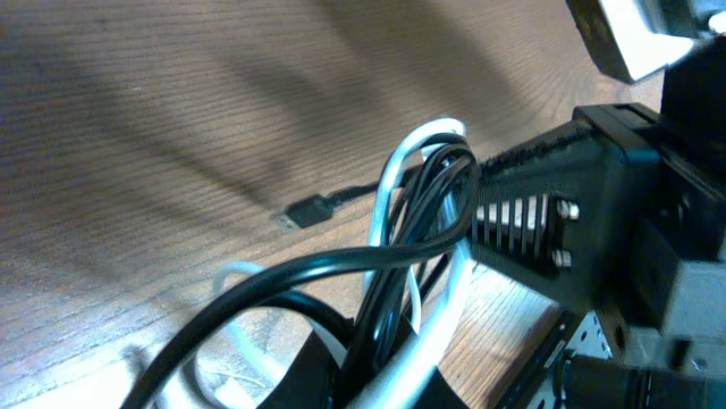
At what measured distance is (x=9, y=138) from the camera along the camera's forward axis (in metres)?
0.160

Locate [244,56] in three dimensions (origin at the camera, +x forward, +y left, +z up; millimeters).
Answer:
(232, 77, 94)

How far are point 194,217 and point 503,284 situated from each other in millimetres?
297

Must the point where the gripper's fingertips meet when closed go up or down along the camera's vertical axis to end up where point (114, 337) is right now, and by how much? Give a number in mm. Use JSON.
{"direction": "down", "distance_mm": 30}

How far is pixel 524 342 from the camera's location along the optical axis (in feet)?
1.256

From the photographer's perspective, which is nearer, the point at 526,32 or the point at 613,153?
the point at 613,153

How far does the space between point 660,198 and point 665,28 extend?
50mm

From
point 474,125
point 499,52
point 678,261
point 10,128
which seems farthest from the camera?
point 499,52

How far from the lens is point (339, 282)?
255 millimetres

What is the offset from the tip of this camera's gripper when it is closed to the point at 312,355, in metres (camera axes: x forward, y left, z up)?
(-0.026, 0.009, 0.005)

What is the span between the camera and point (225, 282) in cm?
20.8

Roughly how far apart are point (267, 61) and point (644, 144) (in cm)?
21.1

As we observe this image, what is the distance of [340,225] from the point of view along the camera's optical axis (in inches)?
10.28

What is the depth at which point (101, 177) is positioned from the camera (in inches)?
7.03

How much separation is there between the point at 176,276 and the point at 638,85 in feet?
2.688

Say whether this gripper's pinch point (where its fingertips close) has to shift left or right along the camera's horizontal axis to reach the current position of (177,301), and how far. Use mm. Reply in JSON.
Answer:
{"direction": "left", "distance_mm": 98}

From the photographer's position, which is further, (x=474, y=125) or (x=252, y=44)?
(x=474, y=125)

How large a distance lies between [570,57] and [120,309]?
625 millimetres

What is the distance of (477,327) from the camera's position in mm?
339

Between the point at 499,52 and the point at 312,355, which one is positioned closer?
the point at 312,355

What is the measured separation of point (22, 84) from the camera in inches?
6.48

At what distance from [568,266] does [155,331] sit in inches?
7.58

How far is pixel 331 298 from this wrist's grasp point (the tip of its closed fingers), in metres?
0.158

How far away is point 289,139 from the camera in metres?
0.244

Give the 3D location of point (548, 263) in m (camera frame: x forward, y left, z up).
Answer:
(0.142, -0.071, -0.022)

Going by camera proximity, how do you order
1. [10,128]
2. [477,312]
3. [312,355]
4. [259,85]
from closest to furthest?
1. [312,355]
2. [10,128]
3. [259,85]
4. [477,312]

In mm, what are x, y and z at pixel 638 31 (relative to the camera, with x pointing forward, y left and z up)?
(105, -78, 50)
